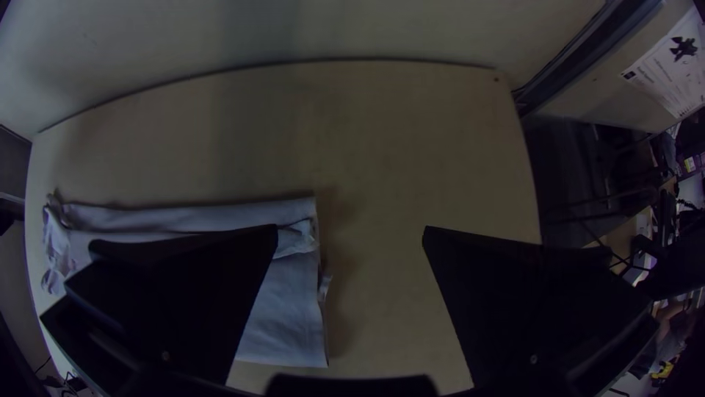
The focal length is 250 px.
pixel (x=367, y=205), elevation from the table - 0 millimeters
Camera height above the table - 270 millimeters
